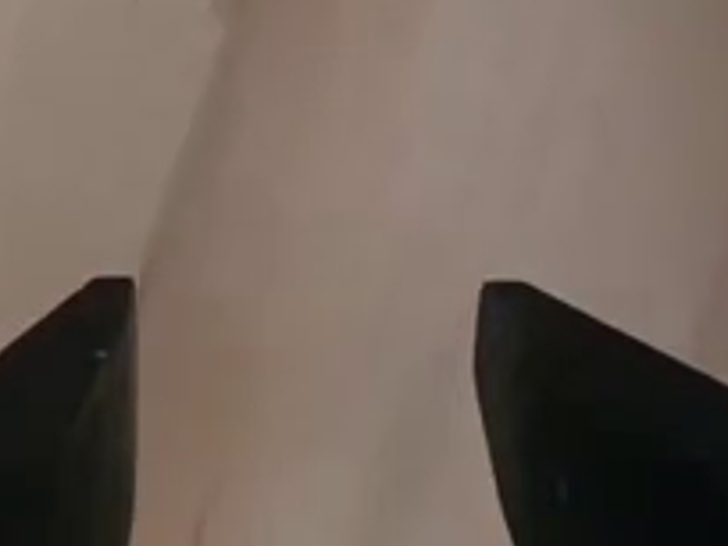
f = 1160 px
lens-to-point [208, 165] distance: 10.4 inches
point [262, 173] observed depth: 10.5 inches
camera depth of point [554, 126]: 11.0 inches
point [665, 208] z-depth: 11.2 inches
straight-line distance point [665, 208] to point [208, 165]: 4.2 inches
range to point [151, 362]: 10.3 inches
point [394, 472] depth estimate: 10.6 inches
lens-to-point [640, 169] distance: 11.1 inches
